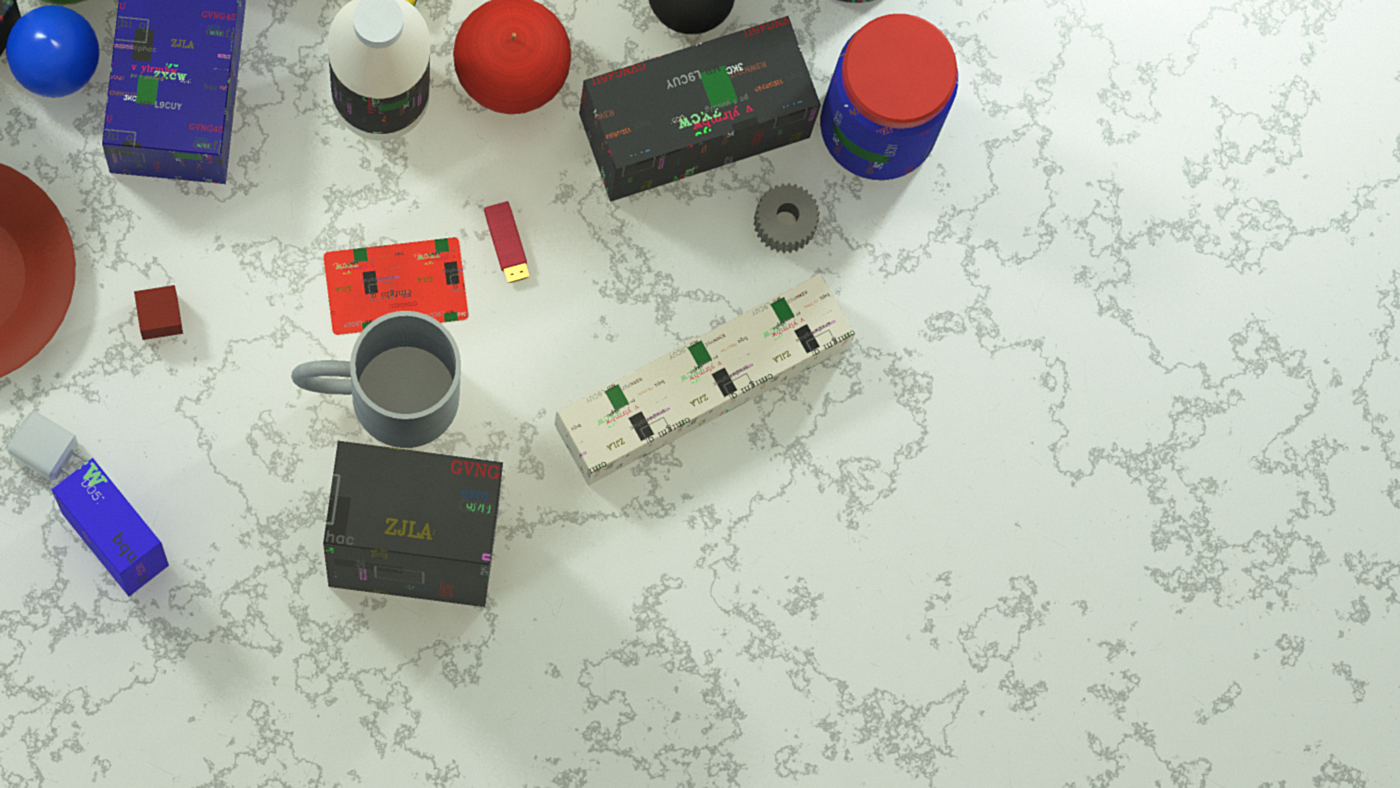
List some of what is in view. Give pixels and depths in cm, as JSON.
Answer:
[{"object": "card", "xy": [395, 283], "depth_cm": 266.4}, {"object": "plug", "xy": [506, 241], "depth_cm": 266.5}]

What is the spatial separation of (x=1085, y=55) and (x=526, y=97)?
1.205 ft

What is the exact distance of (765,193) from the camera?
2670mm

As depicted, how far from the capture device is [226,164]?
265.9 centimetres

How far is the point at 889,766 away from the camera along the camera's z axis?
262.1 centimetres

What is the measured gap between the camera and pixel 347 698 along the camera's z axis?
2.608 m

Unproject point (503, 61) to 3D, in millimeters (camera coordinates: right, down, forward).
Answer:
(-122, -206, 2631)

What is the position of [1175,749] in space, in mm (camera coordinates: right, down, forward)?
(296, 221, 2635)

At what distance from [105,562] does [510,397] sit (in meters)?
0.275

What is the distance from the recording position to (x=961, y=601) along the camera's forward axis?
2646 mm

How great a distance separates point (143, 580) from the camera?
102.33 inches

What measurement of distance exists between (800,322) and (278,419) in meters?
0.331

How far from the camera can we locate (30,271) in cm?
264.5

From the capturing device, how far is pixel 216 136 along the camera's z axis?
2.606m

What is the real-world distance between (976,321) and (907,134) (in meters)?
0.153
